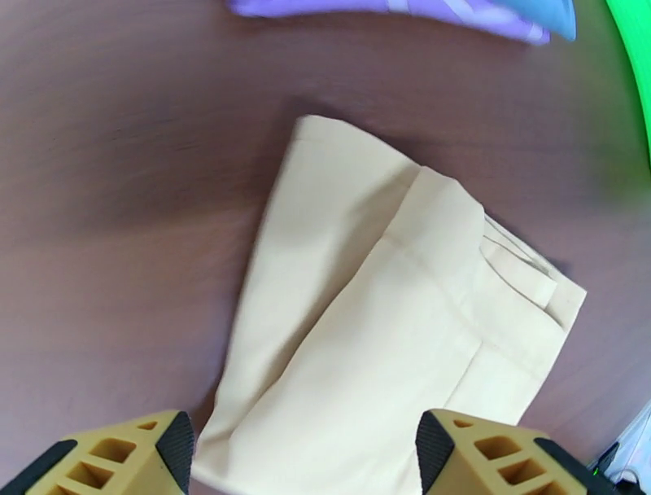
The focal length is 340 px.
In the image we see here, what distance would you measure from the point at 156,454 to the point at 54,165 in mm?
162

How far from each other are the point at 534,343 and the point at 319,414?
15.2 cm

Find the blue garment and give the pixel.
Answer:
(545,12)

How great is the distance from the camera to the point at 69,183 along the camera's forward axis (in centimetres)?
14.5

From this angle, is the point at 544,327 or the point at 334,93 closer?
the point at 334,93

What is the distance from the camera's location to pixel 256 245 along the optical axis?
16.6cm

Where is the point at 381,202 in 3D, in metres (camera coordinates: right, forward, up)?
(0.033, 0.160, 0.026)

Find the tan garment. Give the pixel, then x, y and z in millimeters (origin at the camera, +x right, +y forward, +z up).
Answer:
(382, 326), at (32, 149, -31)

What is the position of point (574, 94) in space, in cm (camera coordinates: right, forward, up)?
(21.9, 18.7, 13.5)

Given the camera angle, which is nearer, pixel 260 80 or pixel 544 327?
pixel 260 80

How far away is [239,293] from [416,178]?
0.338ft

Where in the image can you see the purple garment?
[325,6]

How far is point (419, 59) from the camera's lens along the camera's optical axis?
165 mm

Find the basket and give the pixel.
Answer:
[635, 65]

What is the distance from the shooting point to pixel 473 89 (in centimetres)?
17.2

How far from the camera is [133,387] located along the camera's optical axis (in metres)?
0.166

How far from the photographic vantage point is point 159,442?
67 mm

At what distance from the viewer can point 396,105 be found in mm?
167

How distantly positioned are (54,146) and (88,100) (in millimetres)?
31

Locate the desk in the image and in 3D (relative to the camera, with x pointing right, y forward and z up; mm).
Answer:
(122,203), at (-95, 152, 27)

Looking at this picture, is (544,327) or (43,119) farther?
(544,327)

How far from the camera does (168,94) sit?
14.7cm
